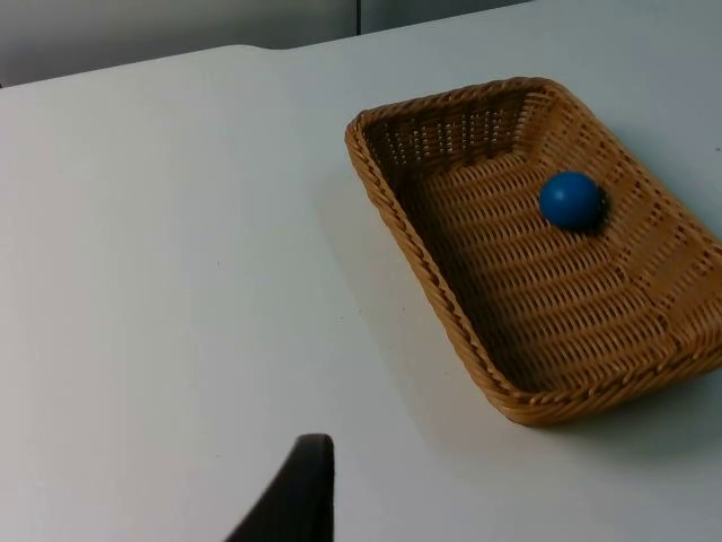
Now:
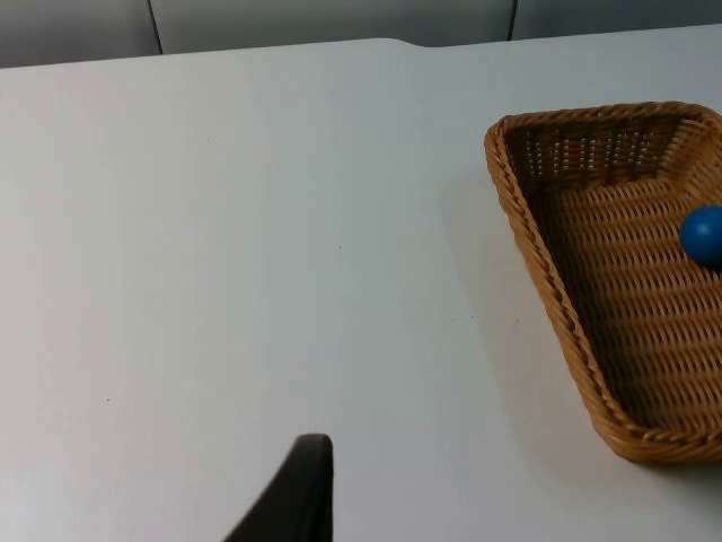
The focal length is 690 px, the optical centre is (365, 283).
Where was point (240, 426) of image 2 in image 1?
[134, 467]
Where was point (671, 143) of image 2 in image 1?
[521, 118]
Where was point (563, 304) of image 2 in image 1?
[440, 287]
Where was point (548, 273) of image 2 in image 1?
[423, 259]
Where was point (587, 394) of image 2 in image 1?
[473, 370]
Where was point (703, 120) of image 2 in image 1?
[546, 91]
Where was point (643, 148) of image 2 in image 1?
[496, 126]
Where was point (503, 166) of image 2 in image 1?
[366, 160]
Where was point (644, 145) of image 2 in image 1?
[496, 122]
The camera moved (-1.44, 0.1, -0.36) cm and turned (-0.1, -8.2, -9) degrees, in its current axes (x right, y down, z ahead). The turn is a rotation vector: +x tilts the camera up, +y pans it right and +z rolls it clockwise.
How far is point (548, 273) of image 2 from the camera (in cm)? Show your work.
Match in image 1: (423, 259)
Lens distortion: small
Without the rotation = (423, 259) rotated by (0.1, 8.2, 9) degrees = (527, 275)
Disparity in x = 527 - 548 = -21 px
Pixels from centre = 527 - 365 = 162 px
Depth = (focal length * move right - pixels from centre * move ahead) / disparity = (690 * (-1.44) - 162 * (-0.36)) / (-21) = (-993.6 - (-58.32)) / (-21) = -935.28 / (-21) = 44.5 cm
